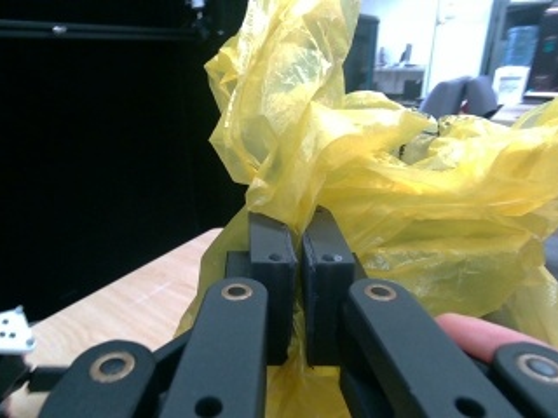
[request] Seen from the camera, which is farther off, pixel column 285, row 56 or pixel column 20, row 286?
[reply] pixel column 20, row 286
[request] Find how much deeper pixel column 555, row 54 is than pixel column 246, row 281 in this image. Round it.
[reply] 1.54 metres
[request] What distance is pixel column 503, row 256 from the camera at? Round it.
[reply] 0.11 metres
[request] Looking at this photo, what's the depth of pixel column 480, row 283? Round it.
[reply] 0.12 metres
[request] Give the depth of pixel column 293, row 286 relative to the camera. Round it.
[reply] 0.08 metres
